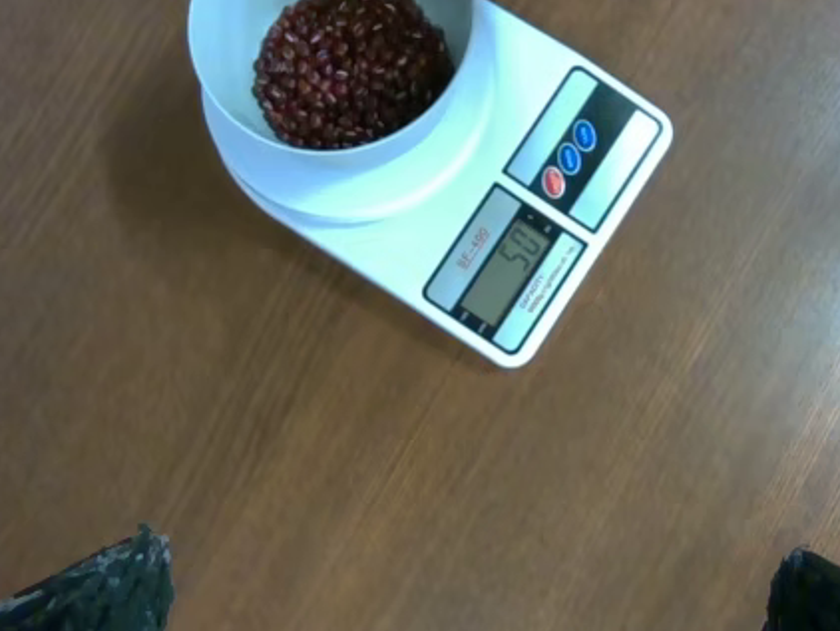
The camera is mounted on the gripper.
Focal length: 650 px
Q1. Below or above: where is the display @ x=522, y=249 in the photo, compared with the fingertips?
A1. above

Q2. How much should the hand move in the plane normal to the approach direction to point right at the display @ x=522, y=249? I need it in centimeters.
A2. 2.1 cm to the right / 2.3 cm down

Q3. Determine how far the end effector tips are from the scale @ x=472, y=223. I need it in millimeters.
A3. 244 mm

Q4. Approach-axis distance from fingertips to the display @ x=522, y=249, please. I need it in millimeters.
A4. 239 mm

